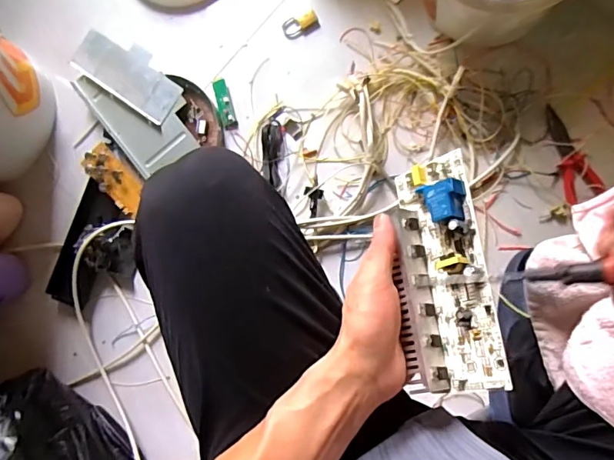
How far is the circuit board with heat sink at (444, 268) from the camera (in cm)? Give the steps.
Opposite edges: (416, 165), (462, 391)
Physical size: about 18.8 cm
Size in the image = sqrt((462 - 416)^2 + (391 - 165)^2) = 231 px
Focal length: about 470 px
Distance = focal length * physical size / size in the image = 470 * 18.8 / 231 = 38.3 cm
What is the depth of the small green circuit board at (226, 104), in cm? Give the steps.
Opposite edges: (217, 79), (231, 130)
Physical size: about 8.8 cm
Size in the image = sqrt((231 - 217)^2 + (130 - 79)^2) = 53 px
Distance = focal length * physical size / size in the image = 470 * 8.8 / 53 = 78.0 cm
